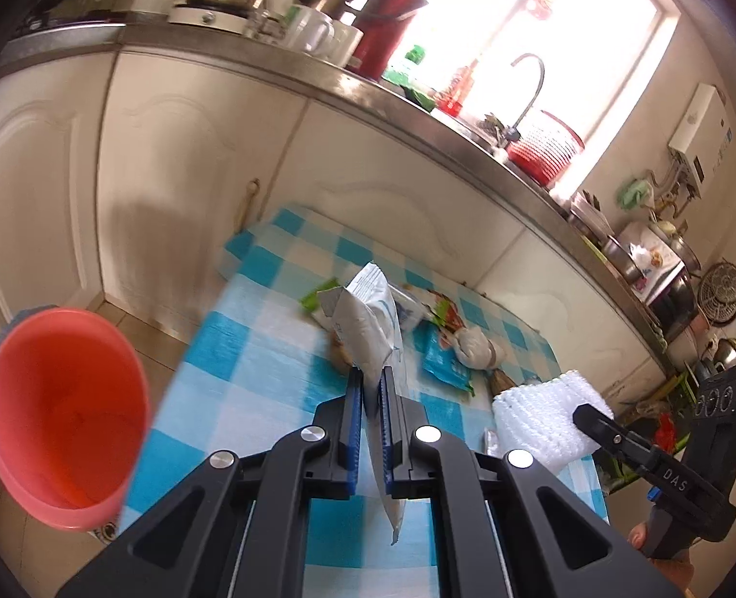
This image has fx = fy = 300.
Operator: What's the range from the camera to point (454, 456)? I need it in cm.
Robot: Around 6.7 cm
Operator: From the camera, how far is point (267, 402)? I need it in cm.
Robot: Around 19.6 cm
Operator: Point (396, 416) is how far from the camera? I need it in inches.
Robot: Around 3.5 in
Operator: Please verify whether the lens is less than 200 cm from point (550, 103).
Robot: Yes
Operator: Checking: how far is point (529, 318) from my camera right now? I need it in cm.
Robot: Around 58.0 cm
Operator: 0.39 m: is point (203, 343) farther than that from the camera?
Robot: No
